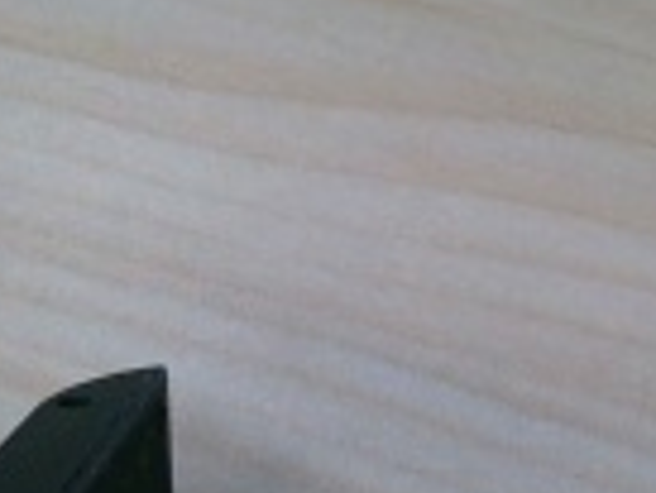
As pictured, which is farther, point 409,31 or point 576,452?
point 409,31

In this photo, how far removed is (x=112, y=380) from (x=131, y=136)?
58mm

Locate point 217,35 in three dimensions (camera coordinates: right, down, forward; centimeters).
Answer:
(-1.5, -2.9, 15.1)

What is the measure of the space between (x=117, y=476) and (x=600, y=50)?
0.321 ft

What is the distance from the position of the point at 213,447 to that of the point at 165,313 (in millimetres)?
19

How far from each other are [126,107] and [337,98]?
2.8cm

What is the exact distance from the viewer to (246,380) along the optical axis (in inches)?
4.61

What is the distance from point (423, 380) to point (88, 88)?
6.3 cm

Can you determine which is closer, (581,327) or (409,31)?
(581,327)

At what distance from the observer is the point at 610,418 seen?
0.111 m

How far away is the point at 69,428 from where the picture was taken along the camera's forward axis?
0.079m

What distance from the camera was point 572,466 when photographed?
0.108m

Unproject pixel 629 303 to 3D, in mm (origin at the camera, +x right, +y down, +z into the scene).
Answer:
(36, 7, 120)

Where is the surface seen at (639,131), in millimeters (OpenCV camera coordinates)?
(41, -15, 136)

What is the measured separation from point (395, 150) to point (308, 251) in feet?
0.063

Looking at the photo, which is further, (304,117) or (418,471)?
(304,117)

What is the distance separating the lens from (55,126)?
0.142 meters

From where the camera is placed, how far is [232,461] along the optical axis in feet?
0.364

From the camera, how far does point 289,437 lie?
112 millimetres

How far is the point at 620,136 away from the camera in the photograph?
136mm

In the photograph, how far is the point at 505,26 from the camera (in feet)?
0.489
